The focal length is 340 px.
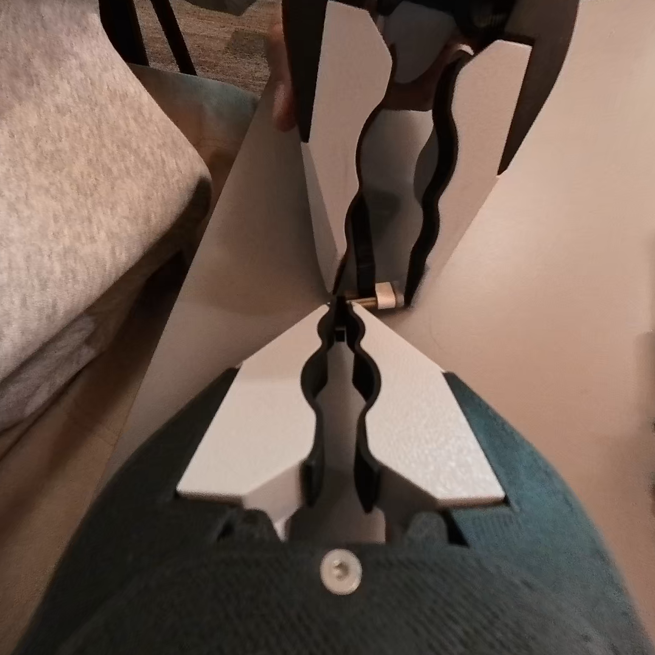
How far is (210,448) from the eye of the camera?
0.073 metres

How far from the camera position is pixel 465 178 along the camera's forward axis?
132 mm

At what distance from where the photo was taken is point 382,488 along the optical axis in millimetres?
70

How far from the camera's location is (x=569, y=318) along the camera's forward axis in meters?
0.164

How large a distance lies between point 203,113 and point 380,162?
0.168m

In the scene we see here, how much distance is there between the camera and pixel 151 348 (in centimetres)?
21.0

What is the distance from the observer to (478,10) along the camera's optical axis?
0.370ft

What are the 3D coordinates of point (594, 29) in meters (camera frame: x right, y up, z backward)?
(0.190, 0.210, -0.239)

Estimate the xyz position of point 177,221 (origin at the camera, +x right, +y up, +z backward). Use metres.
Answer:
(-0.082, 0.058, -0.194)

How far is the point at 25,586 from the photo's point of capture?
0.161m

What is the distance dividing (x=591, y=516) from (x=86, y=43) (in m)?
0.338

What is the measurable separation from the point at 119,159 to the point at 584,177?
9.86 inches

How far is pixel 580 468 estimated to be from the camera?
0.140m

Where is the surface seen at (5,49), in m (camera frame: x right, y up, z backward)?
(-0.145, 0.125, -0.165)

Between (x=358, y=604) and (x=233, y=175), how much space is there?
20.9 cm

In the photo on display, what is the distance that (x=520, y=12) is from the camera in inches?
4.41

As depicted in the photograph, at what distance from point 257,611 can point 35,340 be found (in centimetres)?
12.8

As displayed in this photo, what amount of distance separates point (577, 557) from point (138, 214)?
19.2 centimetres
